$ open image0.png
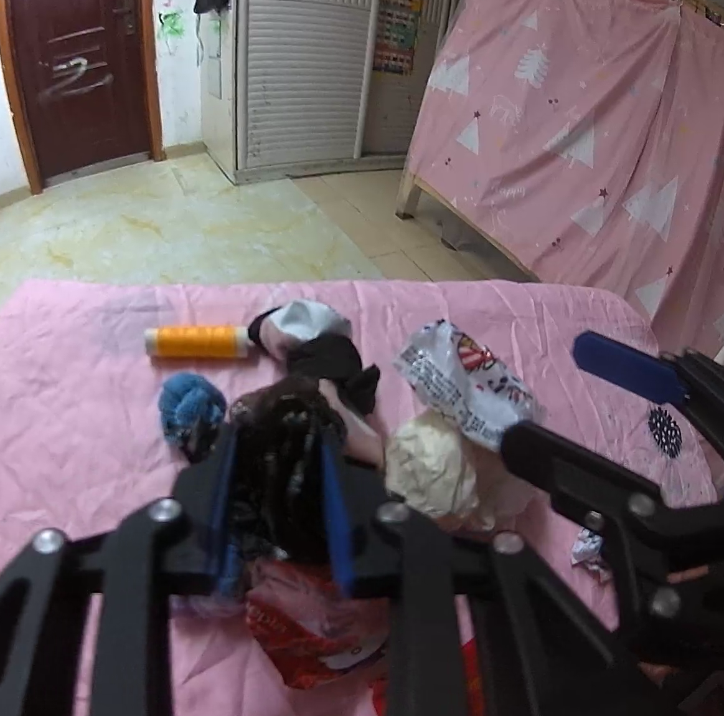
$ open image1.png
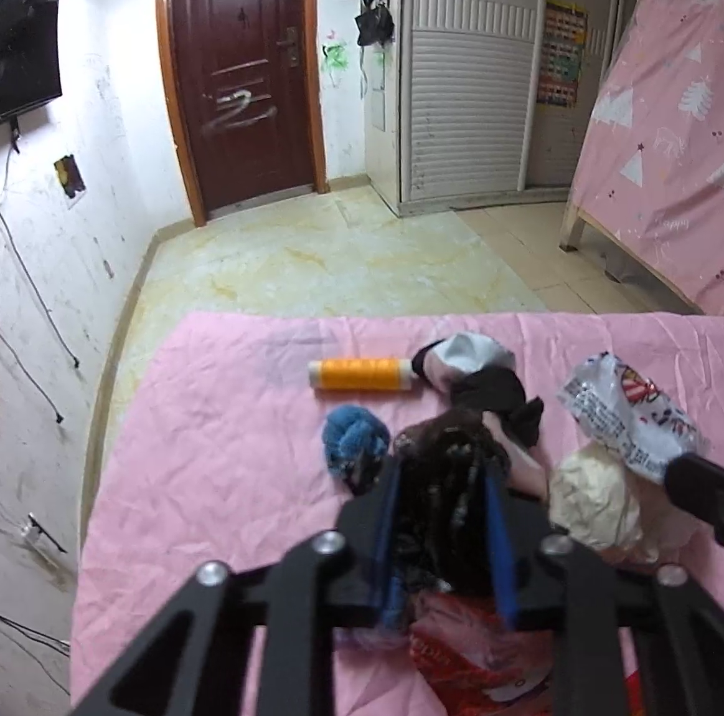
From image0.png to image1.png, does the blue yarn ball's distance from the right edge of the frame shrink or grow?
shrink
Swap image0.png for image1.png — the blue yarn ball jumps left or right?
right
